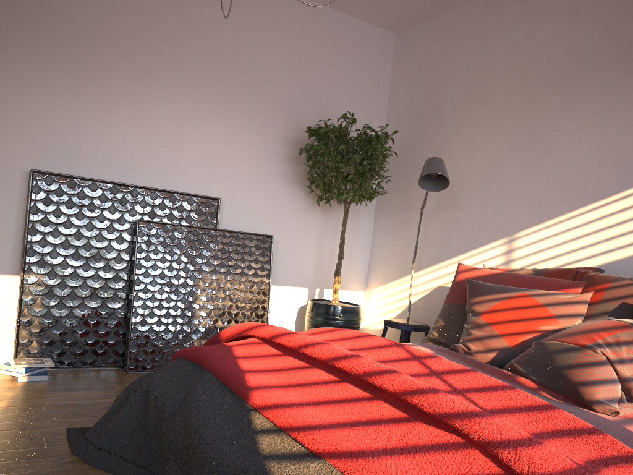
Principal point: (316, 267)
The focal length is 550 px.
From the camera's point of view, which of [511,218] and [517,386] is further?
[511,218]

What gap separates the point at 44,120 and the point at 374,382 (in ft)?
9.72

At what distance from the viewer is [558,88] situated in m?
3.41

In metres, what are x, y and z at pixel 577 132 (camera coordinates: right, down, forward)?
(1.56, -0.81, 3.28)

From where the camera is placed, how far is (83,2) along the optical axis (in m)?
3.52

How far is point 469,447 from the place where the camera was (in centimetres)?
125

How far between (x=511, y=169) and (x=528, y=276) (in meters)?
1.00

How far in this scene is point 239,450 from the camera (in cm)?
156

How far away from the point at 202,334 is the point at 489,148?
2.41 meters

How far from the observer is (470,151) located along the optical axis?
3983 mm

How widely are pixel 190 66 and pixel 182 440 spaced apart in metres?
2.94

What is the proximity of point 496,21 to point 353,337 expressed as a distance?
2.83 m

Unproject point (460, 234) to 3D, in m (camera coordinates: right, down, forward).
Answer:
(1.06, -0.25, 4.00)

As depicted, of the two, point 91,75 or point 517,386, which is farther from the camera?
point 91,75

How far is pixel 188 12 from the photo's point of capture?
3877 mm

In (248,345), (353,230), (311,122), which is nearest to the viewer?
(248,345)

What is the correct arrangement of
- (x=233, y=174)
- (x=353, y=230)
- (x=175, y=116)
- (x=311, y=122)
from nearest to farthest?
(x=175, y=116), (x=233, y=174), (x=311, y=122), (x=353, y=230)

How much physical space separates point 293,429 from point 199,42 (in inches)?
130

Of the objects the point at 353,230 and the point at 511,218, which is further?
the point at 353,230

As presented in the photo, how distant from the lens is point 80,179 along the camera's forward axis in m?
3.53

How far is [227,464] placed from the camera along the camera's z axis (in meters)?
1.53

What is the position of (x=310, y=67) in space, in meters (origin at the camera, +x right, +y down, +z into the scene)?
(-0.05, -1.62, 4.43)

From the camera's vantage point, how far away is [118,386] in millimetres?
3271
